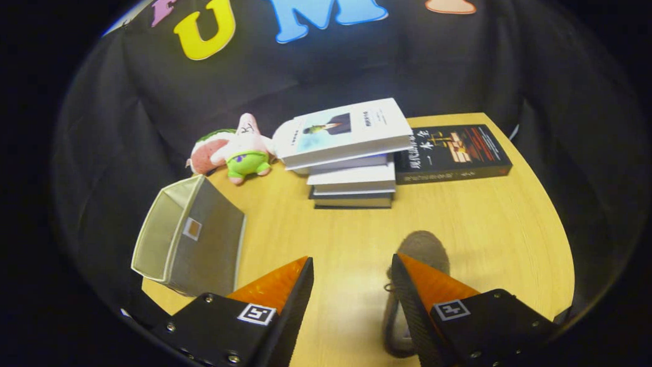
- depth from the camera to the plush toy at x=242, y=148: 53.9 cm.
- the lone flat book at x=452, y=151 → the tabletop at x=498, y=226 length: 20.9 cm.
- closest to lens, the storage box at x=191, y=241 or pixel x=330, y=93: The storage box at x=191, y=241.
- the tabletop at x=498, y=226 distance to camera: 25.0 cm.
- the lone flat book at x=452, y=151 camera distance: 36.5 cm.
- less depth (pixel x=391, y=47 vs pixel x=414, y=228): Pixel x=414, y=228.
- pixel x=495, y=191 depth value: 30.2 cm.
